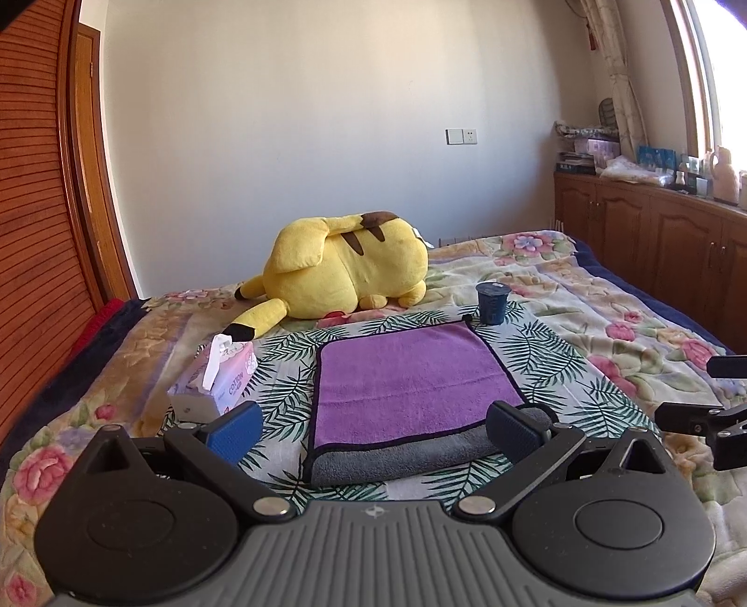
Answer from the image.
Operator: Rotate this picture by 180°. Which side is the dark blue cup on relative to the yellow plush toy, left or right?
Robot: Left
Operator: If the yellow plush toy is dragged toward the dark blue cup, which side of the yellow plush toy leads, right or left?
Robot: Right
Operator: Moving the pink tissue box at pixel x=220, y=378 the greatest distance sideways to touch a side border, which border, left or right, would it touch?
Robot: Right
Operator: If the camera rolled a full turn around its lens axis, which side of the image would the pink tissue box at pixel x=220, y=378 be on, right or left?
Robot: Left
